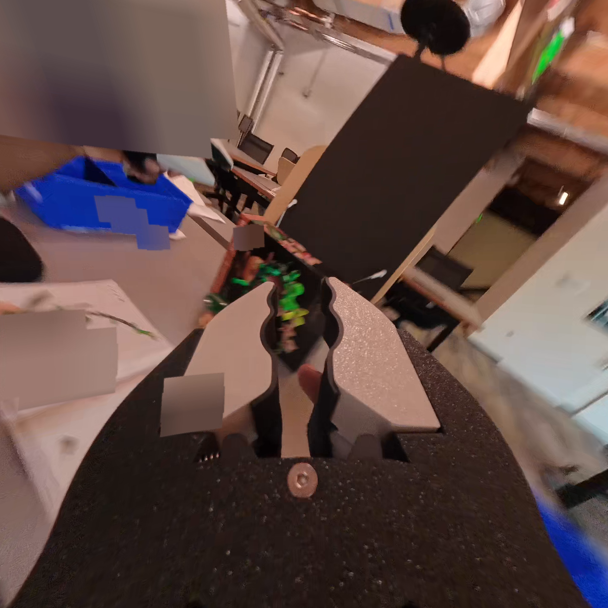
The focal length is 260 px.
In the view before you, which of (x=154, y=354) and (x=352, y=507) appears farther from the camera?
(x=154, y=354)

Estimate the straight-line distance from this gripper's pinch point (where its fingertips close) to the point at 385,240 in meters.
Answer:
0.41

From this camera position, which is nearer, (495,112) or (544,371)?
(495,112)

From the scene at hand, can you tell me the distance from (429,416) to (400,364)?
0.02 meters

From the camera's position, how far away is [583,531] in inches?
64.77

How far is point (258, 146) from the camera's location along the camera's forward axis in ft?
10.45

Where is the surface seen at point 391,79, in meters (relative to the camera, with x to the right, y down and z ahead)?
(0.179, -0.459, 0.520)

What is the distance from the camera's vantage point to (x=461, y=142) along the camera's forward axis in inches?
18.13

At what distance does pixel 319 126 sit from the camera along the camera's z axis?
4.85 meters

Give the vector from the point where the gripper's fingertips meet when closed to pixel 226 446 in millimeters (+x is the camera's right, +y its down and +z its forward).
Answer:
(-16, 43, -85)

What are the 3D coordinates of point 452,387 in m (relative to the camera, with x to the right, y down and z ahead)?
(0.042, 0.024, 0.073)

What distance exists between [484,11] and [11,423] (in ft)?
11.68

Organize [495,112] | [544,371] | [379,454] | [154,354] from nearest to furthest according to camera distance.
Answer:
[379,454], [154,354], [495,112], [544,371]

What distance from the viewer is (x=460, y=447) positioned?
5.8 cm

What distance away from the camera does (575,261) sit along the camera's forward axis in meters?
3.44

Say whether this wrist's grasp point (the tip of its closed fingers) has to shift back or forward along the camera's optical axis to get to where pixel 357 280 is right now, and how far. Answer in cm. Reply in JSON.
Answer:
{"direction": "forward", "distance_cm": 37.3}

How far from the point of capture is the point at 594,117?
349.4 cm

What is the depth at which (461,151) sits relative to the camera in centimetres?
45.9

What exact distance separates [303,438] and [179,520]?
376 millimetres

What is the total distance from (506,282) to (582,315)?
3.700 feet

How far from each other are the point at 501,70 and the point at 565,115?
106.35 inches

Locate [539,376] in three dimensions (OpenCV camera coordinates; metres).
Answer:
(3.497, 1.081, 3.794)

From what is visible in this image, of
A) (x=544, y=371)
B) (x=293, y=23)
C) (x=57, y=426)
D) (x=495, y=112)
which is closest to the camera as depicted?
(x=57, y=426)

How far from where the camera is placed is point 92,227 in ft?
1.71

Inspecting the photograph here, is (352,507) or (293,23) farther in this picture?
(293,23)

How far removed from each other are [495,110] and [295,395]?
0.61 metres

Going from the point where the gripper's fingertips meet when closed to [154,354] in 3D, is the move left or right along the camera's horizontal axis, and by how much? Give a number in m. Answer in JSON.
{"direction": "left", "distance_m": 0.216}
